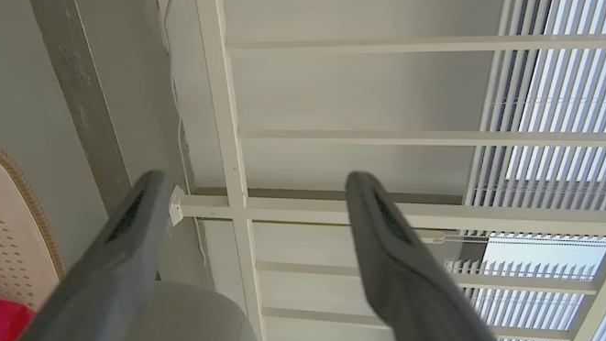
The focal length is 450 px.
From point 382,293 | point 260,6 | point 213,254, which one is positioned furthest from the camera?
point 213,254

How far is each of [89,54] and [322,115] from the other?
63.2 centimetres

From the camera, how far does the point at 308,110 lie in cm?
117.7

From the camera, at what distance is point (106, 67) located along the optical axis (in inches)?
29.07

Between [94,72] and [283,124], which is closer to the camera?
[94,72]

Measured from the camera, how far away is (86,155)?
805 millimetres

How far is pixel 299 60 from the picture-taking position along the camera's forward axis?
1.097m

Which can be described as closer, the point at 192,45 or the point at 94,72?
the point at 94,72

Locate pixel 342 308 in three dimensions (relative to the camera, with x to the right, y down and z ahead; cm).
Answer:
(11.3, 40.7, 135.6)

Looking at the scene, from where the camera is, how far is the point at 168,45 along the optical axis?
102.4 cm

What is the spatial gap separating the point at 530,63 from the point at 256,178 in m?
0.704

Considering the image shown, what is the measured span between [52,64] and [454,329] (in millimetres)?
791

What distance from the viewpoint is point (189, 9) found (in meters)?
0.994

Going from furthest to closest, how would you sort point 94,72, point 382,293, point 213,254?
point 213,254 > point 94,72 > point 382,293

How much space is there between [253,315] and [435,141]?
0.713 m

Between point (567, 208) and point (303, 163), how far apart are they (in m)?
0.617

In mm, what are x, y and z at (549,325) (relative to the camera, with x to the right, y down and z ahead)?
(643, 408, 1262)

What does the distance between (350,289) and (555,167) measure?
59.8 cm

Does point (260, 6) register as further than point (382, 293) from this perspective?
Yes

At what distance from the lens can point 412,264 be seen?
0.079 metres

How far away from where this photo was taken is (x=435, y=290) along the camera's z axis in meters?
0.076

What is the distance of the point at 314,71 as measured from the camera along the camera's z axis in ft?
3.640

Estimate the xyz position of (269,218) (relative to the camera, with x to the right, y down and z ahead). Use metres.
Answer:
(-0.079, 0.114, 1.061)
